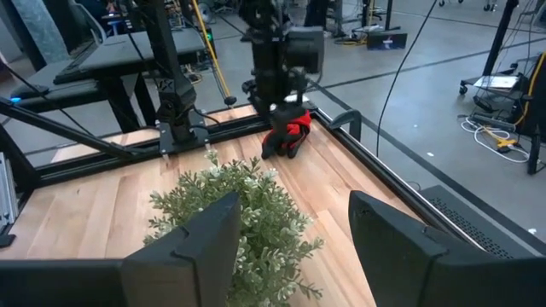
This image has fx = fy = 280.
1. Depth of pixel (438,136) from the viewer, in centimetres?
~216.4 cm
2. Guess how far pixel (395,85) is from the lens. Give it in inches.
~121.5 in
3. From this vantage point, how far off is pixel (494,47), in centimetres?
~248.4 cm
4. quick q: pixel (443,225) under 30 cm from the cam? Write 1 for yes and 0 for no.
0
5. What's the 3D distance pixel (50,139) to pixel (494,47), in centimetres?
~431.9 cm
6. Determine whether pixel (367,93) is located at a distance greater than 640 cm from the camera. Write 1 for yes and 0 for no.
0
